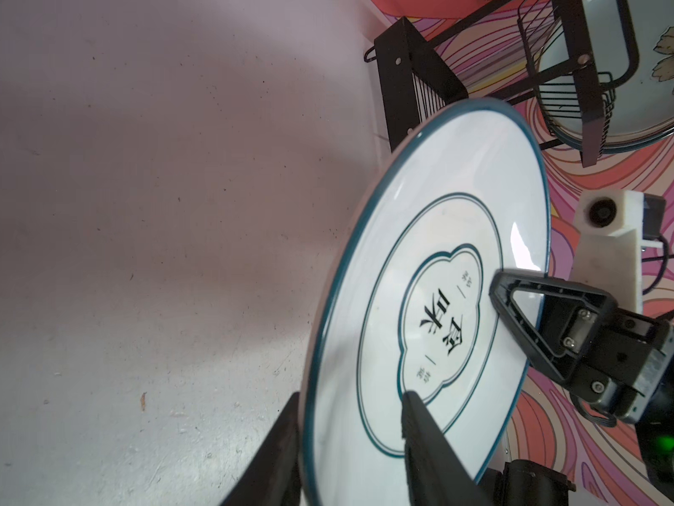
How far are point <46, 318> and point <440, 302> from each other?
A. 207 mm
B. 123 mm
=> A. 207 mm
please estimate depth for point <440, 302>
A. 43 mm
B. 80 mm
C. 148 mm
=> C. 148 mm
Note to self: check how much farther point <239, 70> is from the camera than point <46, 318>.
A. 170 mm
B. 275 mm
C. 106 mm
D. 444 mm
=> C. 106 mm
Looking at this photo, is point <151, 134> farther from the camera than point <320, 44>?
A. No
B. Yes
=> A. No
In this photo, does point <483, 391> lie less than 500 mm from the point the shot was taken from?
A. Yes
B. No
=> A. Yes
